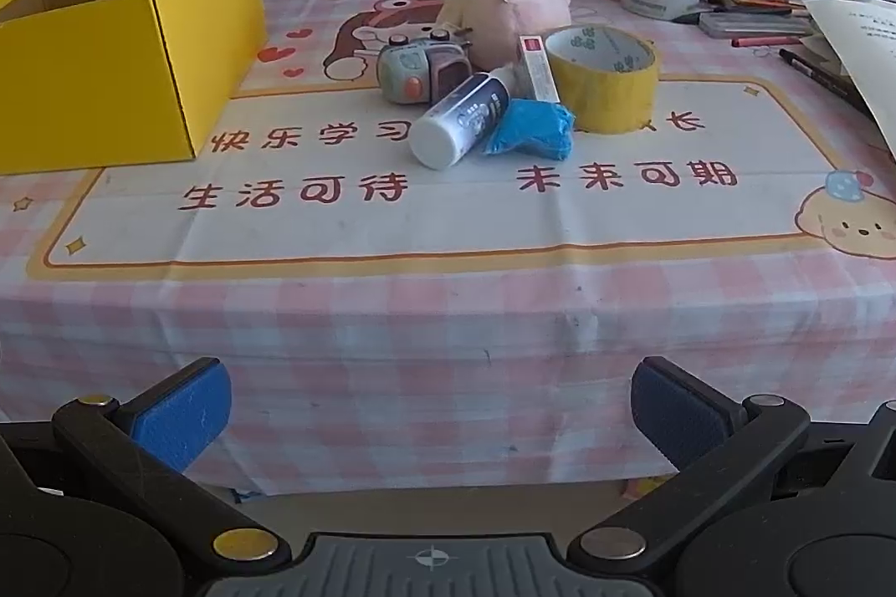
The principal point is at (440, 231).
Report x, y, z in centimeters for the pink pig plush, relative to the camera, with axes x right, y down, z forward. [5.7, -14.1, 41.7]
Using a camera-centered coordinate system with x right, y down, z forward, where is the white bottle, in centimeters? [1.6, -5.1, 34.8]
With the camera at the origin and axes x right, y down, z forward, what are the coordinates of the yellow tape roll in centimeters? [11.1, -8.5, 37.1]
